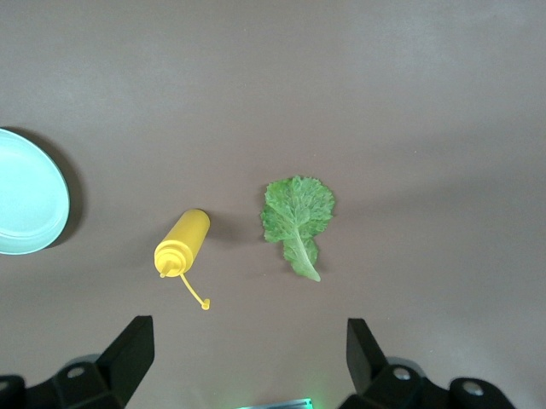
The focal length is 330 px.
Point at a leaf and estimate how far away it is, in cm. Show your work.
Location: (296, 213)
Endpoints: (288, 260), (304, 177)
Apparent span = sqrt((304 - 288)**2 + (260 - 177)**2) = 85 px
Real span ~ 13.7 cm
Depth = focal length * real span / apparent span = 330 * 13.7 / 85 = 53.2 cm
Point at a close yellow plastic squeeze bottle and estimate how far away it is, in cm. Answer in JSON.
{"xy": [177, 250], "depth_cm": 37.9}
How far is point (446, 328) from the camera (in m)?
0.61
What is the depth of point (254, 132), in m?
0.49
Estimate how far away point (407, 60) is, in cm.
46.8
